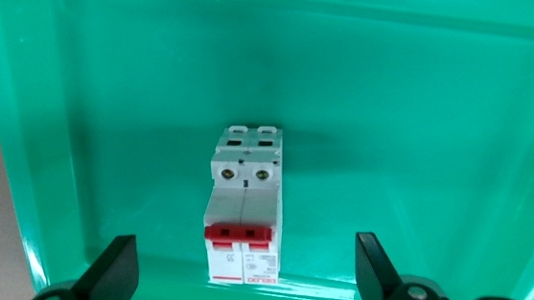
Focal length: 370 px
Input: quick check: the tray at (420,98) left or right of the tool tip
Answer in a sentence.
Output: To bring the tool in line with the tray at (420,98), nudge it right.
Input: how much do we translate the arm in the plane perpendicular to the gripper's axis to target the breaker at (243,209)
Answer in a sentence.
Output: Centering the claw on the breaker at (243,209) means moving it 0.002 meters left and 0.006 meters up.
Input: The breaker at (243,209): still ahead of the fingertips after they advance 0.04 meters in the direction they face? Write 1 for yes and 0 for no.
Output: 0
